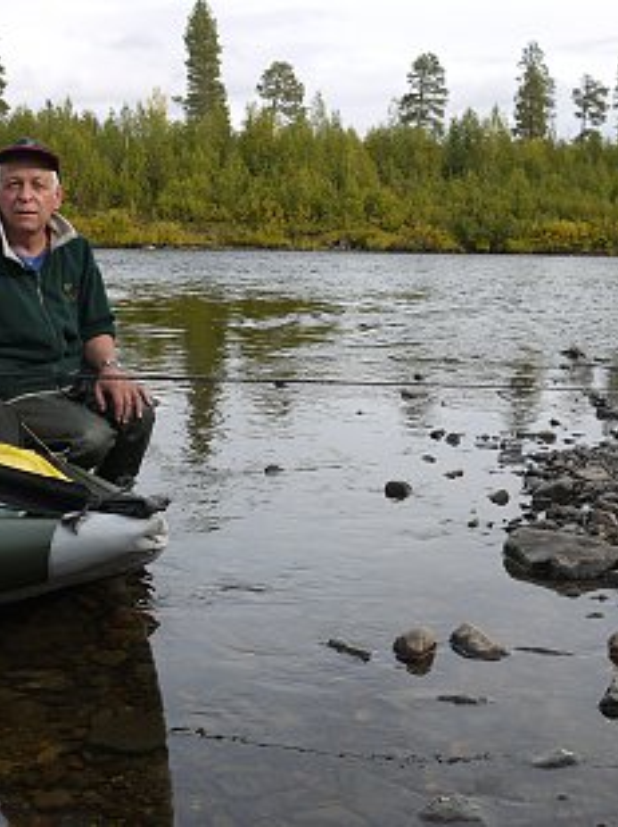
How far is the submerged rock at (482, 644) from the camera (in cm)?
587.1
